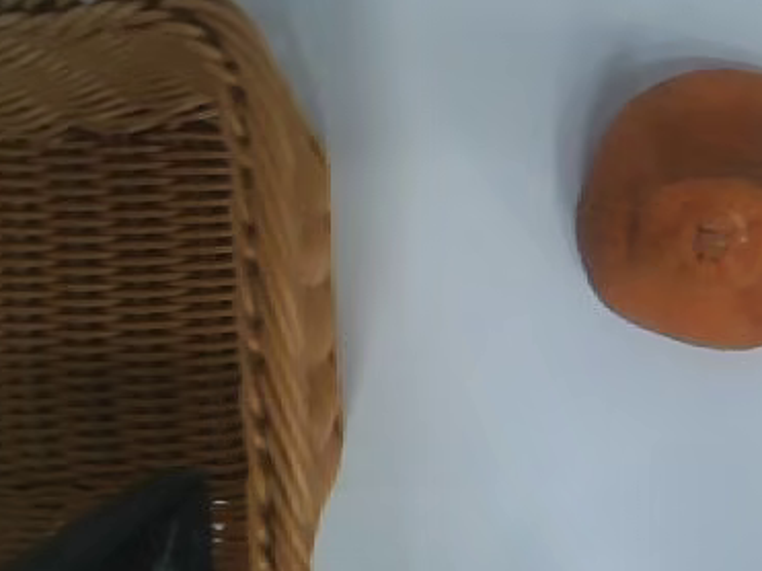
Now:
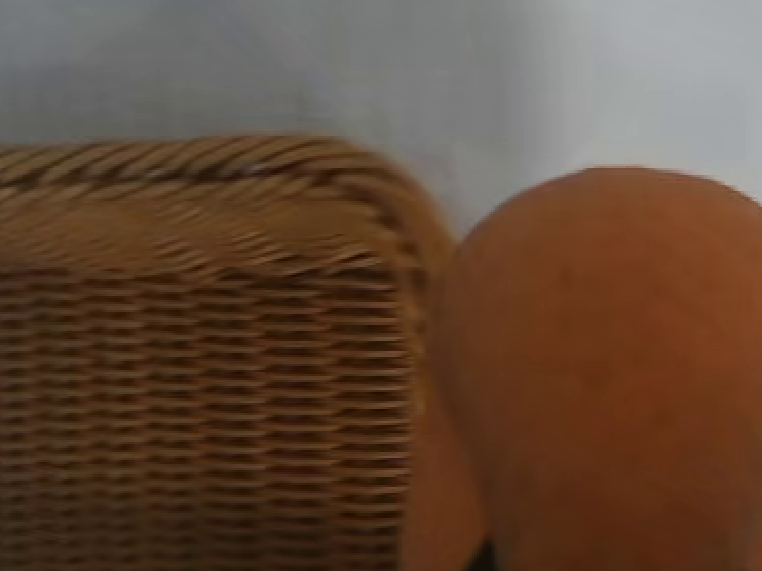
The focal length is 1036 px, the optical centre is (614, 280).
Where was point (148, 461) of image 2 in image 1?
[4, 321]
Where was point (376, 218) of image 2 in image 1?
[199, 36]
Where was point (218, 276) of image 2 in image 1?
[65, 136]
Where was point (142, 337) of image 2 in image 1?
out of view
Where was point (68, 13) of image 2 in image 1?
out of view
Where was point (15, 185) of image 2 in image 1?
out of view
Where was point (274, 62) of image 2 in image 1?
out of view
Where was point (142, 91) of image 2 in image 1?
out of view
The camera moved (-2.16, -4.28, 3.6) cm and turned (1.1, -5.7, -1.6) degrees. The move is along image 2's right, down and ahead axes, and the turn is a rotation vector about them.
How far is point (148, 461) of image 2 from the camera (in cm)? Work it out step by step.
Same point in image 1: (4, 321)
Lens distortion: small
Without the rotation = (4, 321) rotated by (-1.1, 5.7, 1.6) degrees = (134, 324)
Shift in y = 324 − 461 = -137 px
Pixels from centre = 324 − 280 = 44 px
Depth = (focal length × move down − pixels from centre × move ahead) / shift = (1036 × (-4.28) − 44 × 3.6) / (-137) = (-4434.08 − 158.4) / (-137) = -4592.48 / (-137) = 33.5 cm
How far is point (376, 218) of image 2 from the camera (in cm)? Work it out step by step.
Same point in image 1: (199, 36)
Lens distortion: small
Without the rotation = (199, 36) rotated by (-1.1, 5.7, 1.6) degrees = (322, 55)
Shift in y = 55 − 218 = -163 px
Pixels from centre = 55 − 280 = -225 px
Depth = (focal length × move down − pixels from centre × move ahead) / shift = (1036 × (-4.28) − (-225) × 3.6) / (-163) = (-4434.08 − (-810)) / (-163) = -3624.08 / (-163) = 22.2 cm
